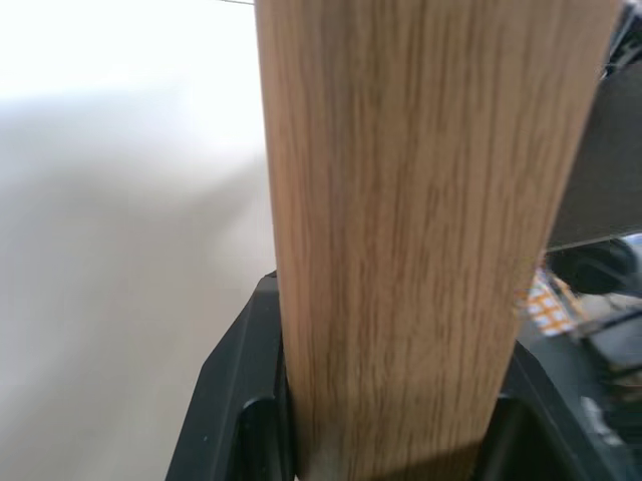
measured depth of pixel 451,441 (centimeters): 6.1
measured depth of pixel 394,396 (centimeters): 5.7
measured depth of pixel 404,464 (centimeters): 6.2
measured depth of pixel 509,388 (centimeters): 6.1
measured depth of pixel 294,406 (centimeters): 6.2
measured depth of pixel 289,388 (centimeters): 6.2
